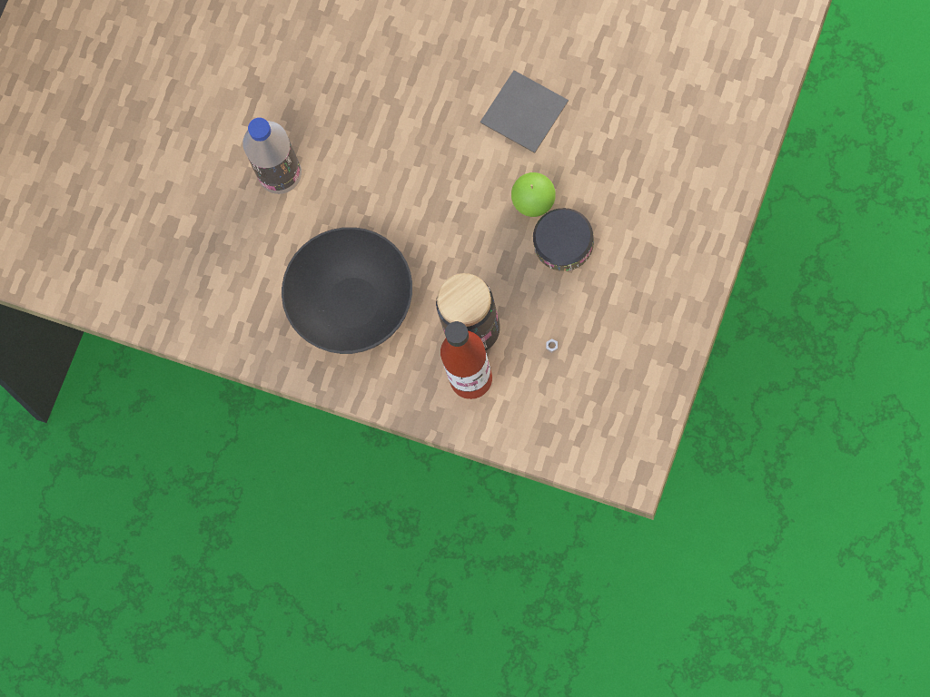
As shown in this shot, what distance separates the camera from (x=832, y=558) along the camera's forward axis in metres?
4.216

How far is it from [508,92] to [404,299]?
35.2 centimetres

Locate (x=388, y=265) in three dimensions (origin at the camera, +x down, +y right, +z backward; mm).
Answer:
(-117, -108, -3451)

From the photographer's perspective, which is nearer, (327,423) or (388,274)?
(388,274)

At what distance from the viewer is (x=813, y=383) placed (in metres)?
4.304

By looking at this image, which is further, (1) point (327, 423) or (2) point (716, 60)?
(1) point (327, 423)

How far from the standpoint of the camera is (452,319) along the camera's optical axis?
3.293 m

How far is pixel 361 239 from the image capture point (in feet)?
11.300

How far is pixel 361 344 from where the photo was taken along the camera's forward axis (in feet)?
11.236

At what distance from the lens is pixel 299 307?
3.442 metres

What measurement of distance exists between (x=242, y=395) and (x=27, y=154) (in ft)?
3.040

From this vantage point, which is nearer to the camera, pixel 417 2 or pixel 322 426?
pixel 417 2

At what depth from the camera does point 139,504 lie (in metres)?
4.349

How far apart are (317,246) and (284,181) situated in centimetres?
11.2

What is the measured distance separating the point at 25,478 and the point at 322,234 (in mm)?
1186

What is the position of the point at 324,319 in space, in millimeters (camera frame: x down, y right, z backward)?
(-40, -198, -3457)

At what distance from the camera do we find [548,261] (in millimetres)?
3427
